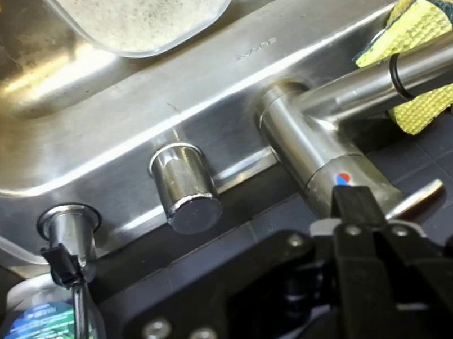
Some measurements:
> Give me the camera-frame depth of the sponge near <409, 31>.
about 30.5 cm
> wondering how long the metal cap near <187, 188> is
about 7.7 cm
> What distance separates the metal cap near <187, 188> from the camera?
about 30.6 cm
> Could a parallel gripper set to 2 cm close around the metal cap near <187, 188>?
no
